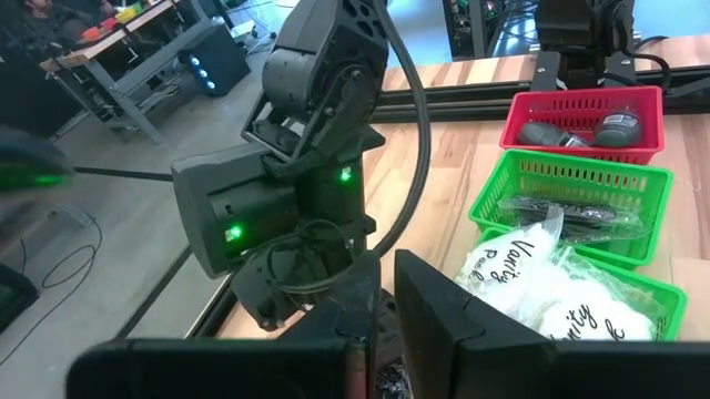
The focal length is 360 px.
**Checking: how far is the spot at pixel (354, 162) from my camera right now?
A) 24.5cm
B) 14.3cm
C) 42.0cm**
A) 24.5cm

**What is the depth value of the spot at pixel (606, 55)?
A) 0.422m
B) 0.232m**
A) 0.422m

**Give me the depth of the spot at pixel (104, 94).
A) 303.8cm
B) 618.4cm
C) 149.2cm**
A) 303.8cm

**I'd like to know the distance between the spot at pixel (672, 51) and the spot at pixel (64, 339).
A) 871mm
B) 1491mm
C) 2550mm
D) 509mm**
C) 2550mm

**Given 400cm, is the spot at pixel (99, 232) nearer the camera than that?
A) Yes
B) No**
A) Yes

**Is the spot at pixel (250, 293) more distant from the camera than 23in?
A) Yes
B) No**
B) No

